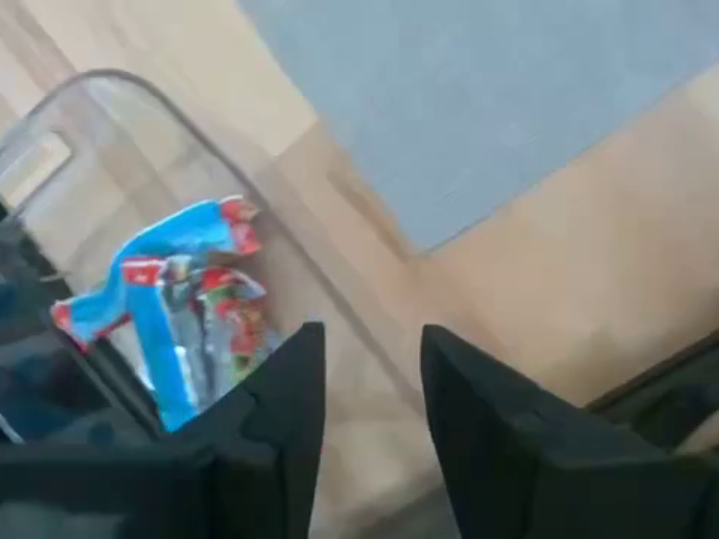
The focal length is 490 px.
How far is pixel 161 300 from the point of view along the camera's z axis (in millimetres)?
237

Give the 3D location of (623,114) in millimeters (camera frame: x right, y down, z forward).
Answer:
(123, -73, 235)

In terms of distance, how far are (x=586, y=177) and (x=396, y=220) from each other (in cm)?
9.4

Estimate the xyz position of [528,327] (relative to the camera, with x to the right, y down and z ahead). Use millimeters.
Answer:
(88, 30, 262)

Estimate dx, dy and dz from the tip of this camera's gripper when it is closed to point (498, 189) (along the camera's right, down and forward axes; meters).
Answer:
(0.066, -0.058, 0.139)

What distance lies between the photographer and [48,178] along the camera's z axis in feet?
0.938

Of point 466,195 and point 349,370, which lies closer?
point 466,195

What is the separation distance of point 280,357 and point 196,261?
17.4 cm

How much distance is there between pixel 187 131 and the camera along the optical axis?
267mm

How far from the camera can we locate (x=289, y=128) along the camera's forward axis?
25.8cm

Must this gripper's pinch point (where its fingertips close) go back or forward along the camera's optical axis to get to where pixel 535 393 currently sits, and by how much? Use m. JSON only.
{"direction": "back", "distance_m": 0.036}

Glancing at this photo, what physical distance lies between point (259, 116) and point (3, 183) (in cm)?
17.7

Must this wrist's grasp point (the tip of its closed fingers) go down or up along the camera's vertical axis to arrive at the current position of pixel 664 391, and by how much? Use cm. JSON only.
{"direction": "down", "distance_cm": 4.3}

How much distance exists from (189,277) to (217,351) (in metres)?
0.041

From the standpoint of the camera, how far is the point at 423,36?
0.787 ft

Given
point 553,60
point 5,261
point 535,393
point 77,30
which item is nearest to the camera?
point 535,393

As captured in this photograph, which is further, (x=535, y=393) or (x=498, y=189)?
(x=498, y=189)

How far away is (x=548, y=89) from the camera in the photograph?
0.237m

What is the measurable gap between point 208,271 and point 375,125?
11.4 cm

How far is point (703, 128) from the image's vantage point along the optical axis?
9.14 inches

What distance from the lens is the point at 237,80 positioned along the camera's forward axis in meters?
0.257

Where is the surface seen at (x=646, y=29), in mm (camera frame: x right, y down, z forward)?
(129, -109, 227)

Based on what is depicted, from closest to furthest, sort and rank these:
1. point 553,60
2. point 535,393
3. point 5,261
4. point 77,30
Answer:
point 535,393 < point 553,60 < point 77,30 < point 5,261

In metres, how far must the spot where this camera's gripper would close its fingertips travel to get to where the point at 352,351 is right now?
0.167

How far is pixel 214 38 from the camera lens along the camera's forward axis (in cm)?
25.5

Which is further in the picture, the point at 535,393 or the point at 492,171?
the point at 492,171

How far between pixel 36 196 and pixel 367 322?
0.221 meters
